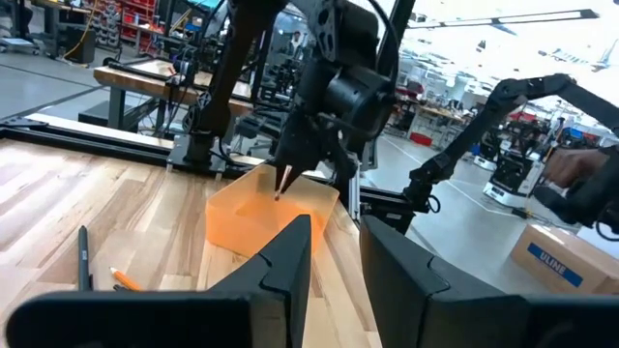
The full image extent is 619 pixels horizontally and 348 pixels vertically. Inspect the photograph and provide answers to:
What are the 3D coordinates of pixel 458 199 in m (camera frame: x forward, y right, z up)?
(4.069, 1.920, -0.301)

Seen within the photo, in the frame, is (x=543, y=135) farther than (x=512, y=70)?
No

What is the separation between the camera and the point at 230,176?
734 mm

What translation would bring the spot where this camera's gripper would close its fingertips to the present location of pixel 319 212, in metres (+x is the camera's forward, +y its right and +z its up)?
(0.577, 0.007, -0.059)

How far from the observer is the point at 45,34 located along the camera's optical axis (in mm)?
4732

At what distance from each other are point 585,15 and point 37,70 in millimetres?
7286

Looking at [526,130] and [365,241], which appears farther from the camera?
[526,130]

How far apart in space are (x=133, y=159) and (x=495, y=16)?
5315 millimetres

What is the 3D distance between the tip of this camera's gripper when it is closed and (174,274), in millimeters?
372

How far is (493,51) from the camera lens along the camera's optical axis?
4.58 metres

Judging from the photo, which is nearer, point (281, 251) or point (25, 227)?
point (281, 251)

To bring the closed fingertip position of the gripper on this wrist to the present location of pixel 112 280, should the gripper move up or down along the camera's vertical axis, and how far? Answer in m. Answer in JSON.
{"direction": "down", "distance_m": 0.106}

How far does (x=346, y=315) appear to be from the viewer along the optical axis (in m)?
0.43

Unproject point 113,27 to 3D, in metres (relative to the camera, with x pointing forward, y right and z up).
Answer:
(4.670, -2.985, 2.247)

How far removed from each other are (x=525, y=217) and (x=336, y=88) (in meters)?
4.61

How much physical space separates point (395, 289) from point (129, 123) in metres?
2.02

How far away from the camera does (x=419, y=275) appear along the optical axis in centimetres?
6.5

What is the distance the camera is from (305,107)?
439 mm

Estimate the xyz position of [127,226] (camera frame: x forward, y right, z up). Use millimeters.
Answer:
(471, -280, -76)

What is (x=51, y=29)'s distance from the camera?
4757 mm

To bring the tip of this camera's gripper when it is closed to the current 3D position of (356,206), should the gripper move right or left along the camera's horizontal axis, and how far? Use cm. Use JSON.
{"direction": "right", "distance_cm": 9.5}

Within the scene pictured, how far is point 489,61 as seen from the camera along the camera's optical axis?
4629 millimetres

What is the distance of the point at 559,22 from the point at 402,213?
16.774 ft

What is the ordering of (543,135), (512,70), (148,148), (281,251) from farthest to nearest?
1. (512,70)
2. (543,135)
3. (148,148)
4. (281,251)

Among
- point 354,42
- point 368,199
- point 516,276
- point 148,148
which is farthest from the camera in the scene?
point 516,276

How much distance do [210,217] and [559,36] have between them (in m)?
5.58

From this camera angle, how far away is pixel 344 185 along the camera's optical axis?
778mm
